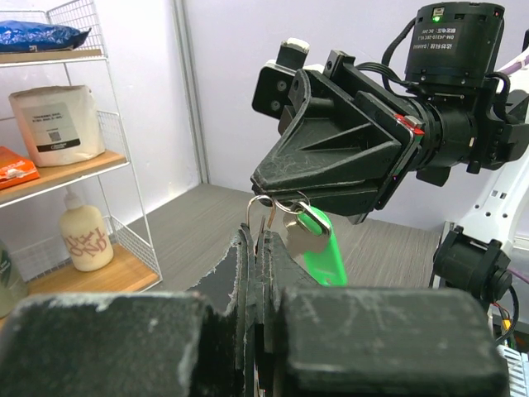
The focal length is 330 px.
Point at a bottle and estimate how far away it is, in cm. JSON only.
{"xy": [83, 229], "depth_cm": 60.7}
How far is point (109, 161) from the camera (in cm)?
50.6
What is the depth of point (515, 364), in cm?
42.7
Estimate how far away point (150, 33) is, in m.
0.814
